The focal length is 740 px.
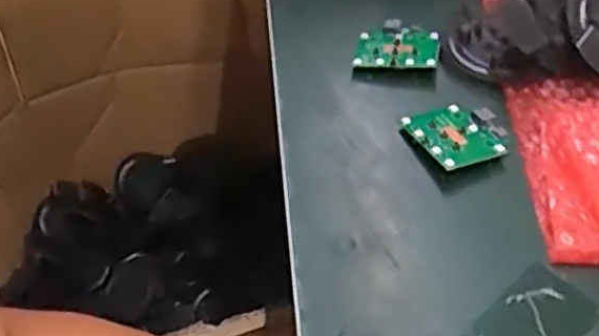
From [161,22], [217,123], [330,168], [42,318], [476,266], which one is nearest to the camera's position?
[42,318]

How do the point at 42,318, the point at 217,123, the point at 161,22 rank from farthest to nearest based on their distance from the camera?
1. the point at 217,123
2. the point at 161,22
3. the point at 42,318

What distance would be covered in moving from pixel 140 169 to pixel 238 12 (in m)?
0.315

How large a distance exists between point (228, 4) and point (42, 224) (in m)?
0.490

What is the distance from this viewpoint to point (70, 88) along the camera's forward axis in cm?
108.8

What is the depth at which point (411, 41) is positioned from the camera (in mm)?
562

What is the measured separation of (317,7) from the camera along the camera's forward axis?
0.609 m

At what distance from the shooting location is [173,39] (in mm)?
1069

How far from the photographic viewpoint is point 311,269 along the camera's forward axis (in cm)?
43.7

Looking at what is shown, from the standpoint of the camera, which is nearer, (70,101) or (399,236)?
(399,236)

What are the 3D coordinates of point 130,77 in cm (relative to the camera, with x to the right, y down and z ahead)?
(-25.4, -13.6, 110.3)

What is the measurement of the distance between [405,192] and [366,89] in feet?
0.334

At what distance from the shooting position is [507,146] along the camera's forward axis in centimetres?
48.8

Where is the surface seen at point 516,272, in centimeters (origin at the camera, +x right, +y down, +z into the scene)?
(12.2, 5.9, 43.3)

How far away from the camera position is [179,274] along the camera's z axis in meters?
1.128

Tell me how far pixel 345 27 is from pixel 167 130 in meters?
0.615

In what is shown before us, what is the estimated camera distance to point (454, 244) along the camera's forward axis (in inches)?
17.66

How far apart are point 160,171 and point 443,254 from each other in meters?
0.803

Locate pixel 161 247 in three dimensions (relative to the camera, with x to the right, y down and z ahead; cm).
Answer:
(-21.1, 12.1, 111.7)

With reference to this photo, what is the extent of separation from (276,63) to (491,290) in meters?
0.230

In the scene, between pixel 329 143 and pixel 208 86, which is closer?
pixel 329 143

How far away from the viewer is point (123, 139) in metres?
1.155

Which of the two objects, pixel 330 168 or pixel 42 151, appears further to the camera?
pixel 42 151
